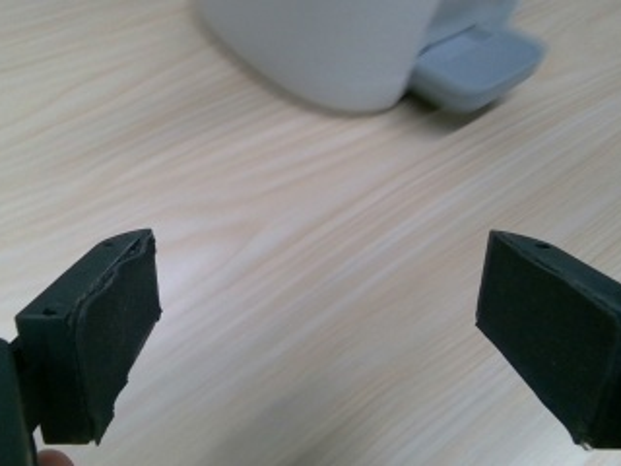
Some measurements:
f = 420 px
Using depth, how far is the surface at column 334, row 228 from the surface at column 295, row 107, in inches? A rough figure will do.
Just about 3 inches.
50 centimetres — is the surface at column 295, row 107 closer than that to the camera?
yes
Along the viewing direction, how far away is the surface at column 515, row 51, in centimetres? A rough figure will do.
Estimated at 22 centimetres.
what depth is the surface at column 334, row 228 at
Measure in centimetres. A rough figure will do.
Around 18 centimetres.
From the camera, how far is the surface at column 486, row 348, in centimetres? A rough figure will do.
Close to 16 centimetres.
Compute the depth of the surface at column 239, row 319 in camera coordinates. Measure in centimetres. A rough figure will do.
About 15 centimetres from the camera.
